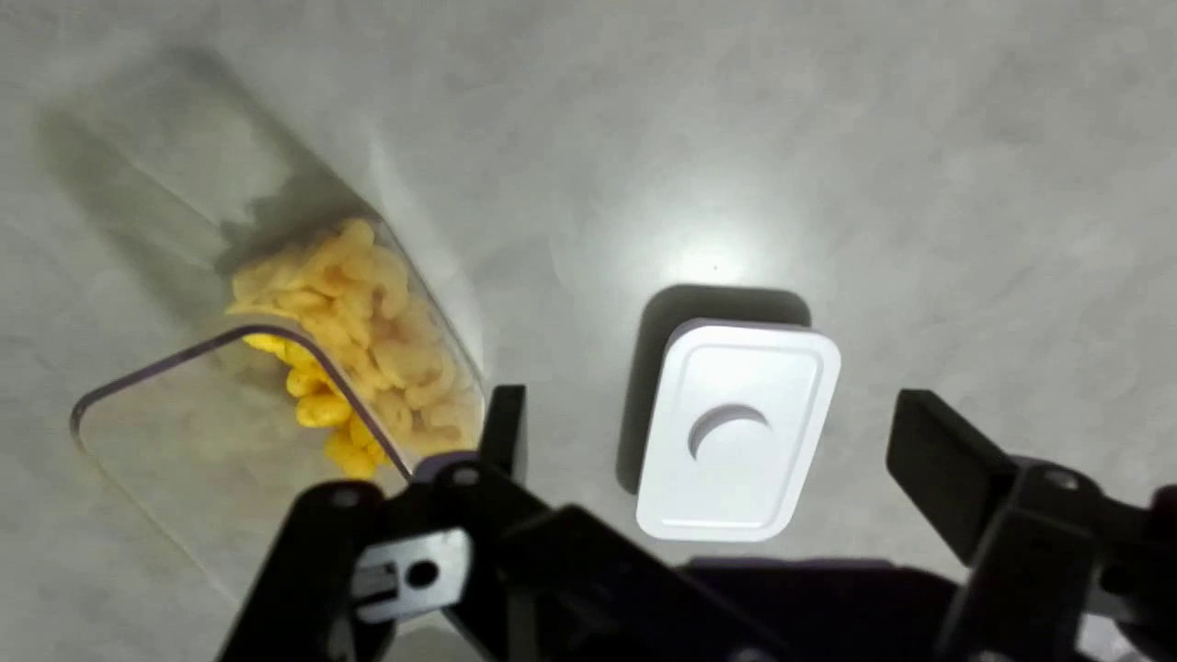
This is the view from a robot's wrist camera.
**Question:** Can you estimate how wide the lid at (x=749, y=373) actually is? Reply in plain English.
**Answer:** The physical width of the lid at (x=749, y=373) comes out to 4.2in.

